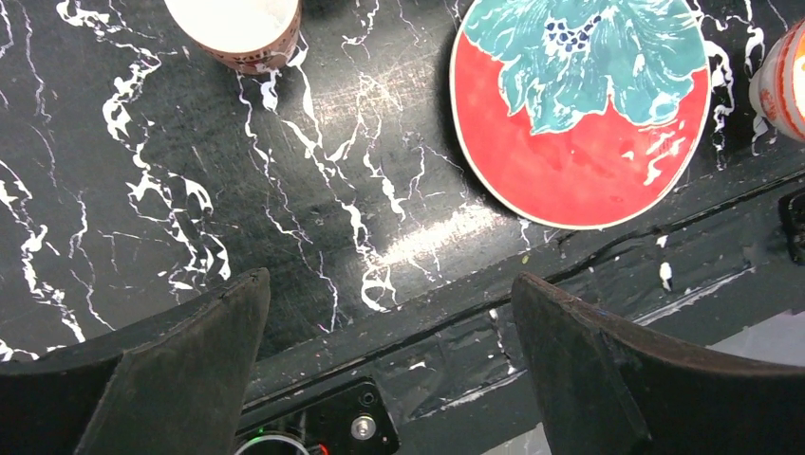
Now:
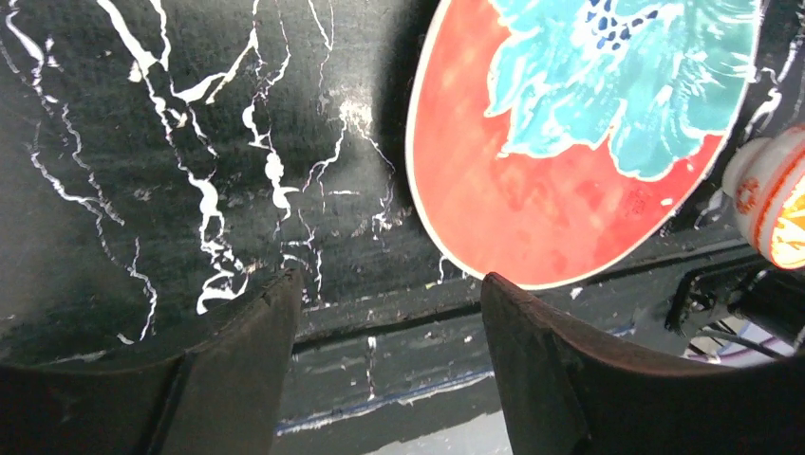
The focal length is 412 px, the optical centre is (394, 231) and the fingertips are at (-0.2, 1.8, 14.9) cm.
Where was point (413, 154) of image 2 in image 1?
[469, 152]
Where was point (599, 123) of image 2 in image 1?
[597, 96]
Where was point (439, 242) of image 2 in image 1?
[511, 205]
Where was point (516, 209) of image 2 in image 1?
[561, 171]
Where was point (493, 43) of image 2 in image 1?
[494, 72]
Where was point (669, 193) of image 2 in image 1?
[687, 126]
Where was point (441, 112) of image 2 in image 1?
[477, 121]
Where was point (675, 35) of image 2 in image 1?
[622, 24]
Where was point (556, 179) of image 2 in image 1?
[583, 143]
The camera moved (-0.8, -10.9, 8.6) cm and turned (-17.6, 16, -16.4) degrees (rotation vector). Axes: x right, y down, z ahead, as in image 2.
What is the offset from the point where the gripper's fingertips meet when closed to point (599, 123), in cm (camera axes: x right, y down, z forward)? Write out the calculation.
Same point in image 1: (597, 96)
Lens distortion: small
Without the rotation = (597, 96) rotated by (17.6, -16, 16.4) degrees = (533, 14)
Disparity in y = 14 - 123 = -109 px
Pixels from centre = 14 - 231 = -217 px
Depth = (focal length * move down - pixels from centre * move ahead) / disparity = (412 * (-10.9) - (-217) * 8.6) / (-109) = (-4490.8 - (-1866.2)) / (-109) = -2624.6 / (-109) = 24.1 cm
Right of the camera = (x - centre x) * depth / focal length = (599 - 394) * 24.1 / 412 = 12.0 cm
Down from the camera = (y - centre y) * depth / focal length = (123 - 231) * 24.1 / 412 = -6.3 cm
From the fingertips = (right, down, depth) - fingertips = (12.0, -6.3, 24.1) - (-0.2, 1.8, 14.9) = (12.2, -8.1, 9.2) cm
Would the fingertips close on that exact spot? no
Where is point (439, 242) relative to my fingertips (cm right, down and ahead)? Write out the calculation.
Same point in image 1: (511, 205)
Lens distortion: small
Without the rotation = (511, 205) rotated by (17.6, -16, 16.4) degrees = (418, 95)
Disparity in y = 95 - 242 = -147 px
Pixels from centre = 95 - 231 = -136 px
Depth = (focal length * move down - pixels from centre * move ahead) / disparity = (412 * (-10.9) - (-136) * 8.6) / (-147) = (-4490.8 - (-1169.6)) / (-147) = -3321.2 / (-147) = 22.6 cm
Right of the camera = (x - centre x) * depth / focal length = (439 - 394) * 22.6 / 412 = 2.5 cm
Down from the camera = (y - centre y) * depth / focal length = (242 - 231) * 22.6 / 412 = 0.6 cm
From the fingertips = (right, down, depth) - fingertips = (2.5, 0.6, 22.6) - (-0.2, 1.8, 14.9) = (2.7, -1.2, 7.7) cm
Would the fingertips close on that exact spot? no
